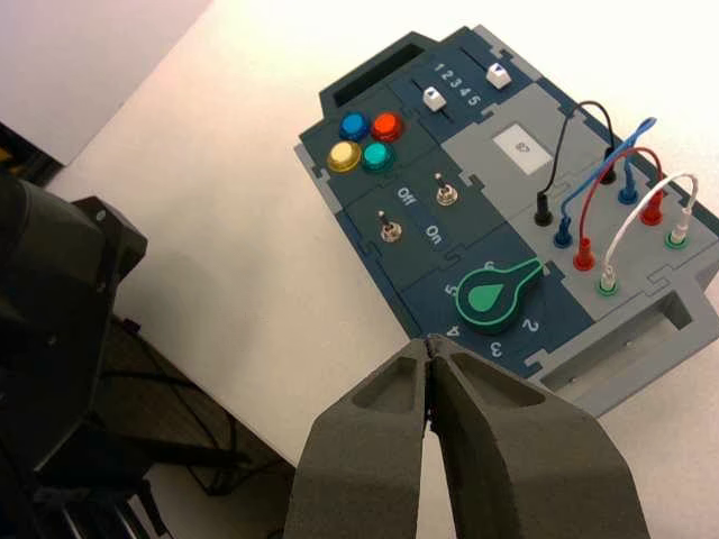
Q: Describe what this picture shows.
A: A dark gripper is pointed toward a gray and navy control board with buttons, switches, sliders, a dial and colored cables, resting on a pale surface.
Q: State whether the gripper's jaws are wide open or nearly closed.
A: Nearly closed
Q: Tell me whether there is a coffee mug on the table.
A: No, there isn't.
Q: Give me the depth of pixel x=85, y=231. Use a full sentence.
A: The distance from the camera to pixel x=85, y=231 is 0.428 m.
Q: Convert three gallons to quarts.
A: Three gallons is 12 quarts.
